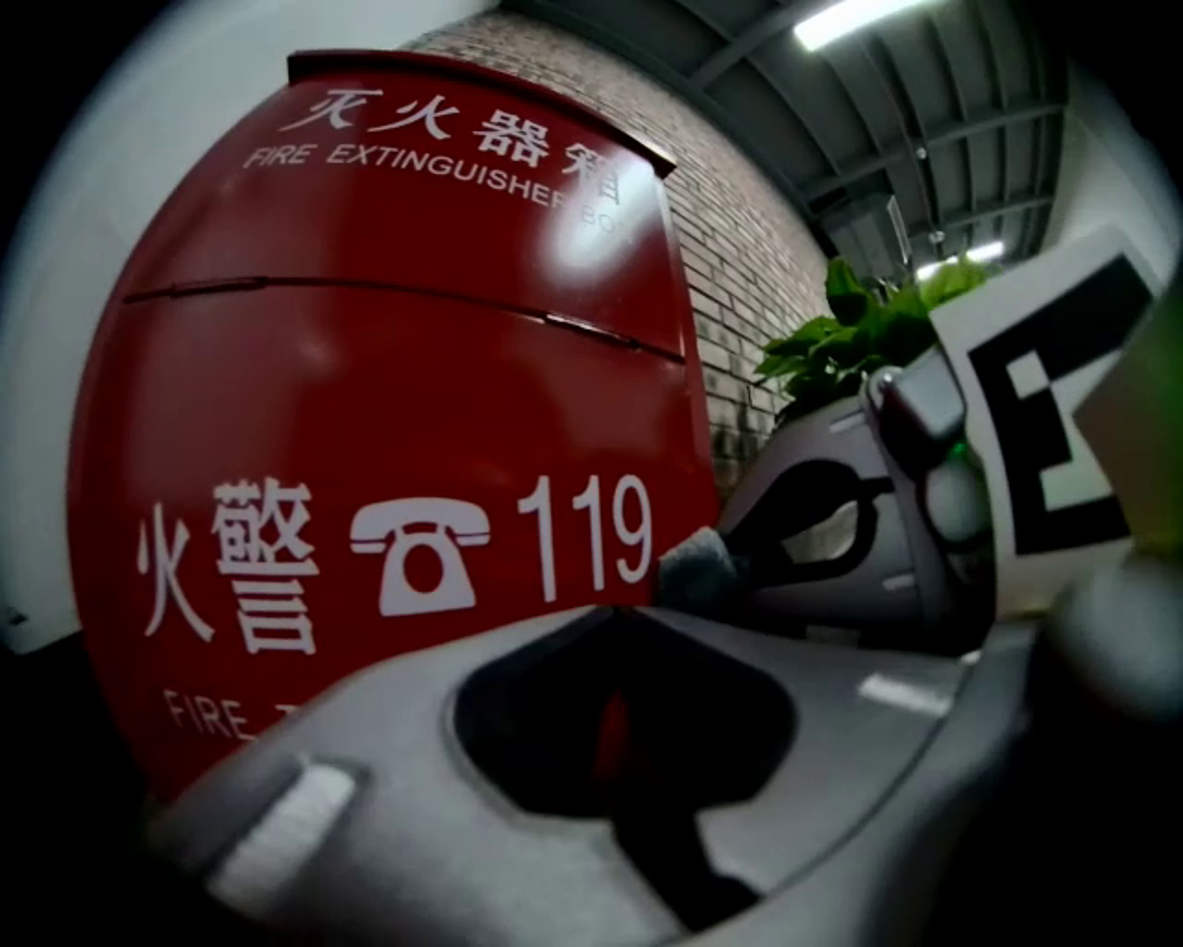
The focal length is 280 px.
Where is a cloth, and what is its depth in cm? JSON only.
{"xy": [701, 572], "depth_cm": 12.2}
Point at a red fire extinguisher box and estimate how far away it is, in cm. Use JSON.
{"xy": [409, 352], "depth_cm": 8.5}
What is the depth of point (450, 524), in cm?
9.0
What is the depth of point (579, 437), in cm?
12.1
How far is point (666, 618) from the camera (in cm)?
9.4
